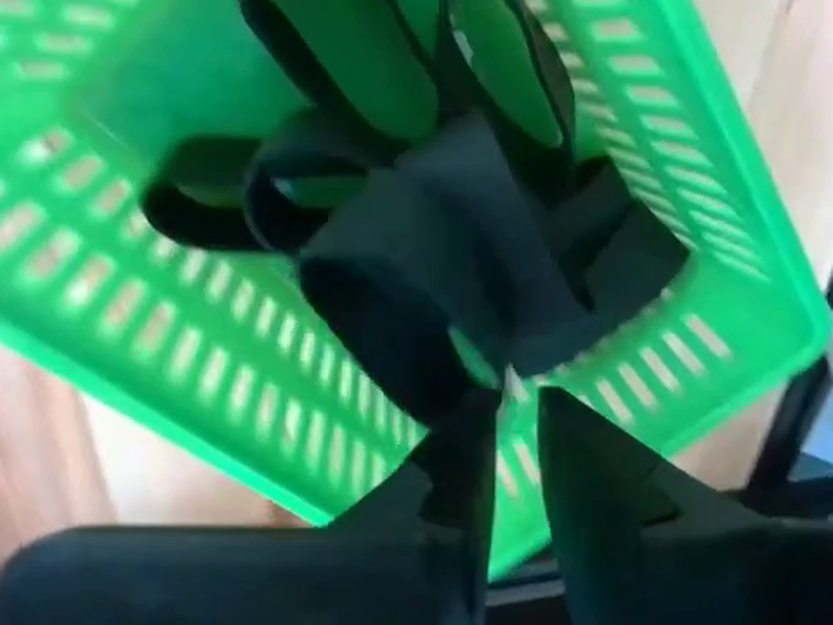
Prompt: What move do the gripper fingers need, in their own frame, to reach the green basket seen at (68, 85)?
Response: Left 9.1 cm, then up 6.1 cm, then forward 2.4 cm

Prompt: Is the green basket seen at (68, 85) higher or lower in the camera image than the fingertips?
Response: Higher

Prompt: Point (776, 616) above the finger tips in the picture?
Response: No

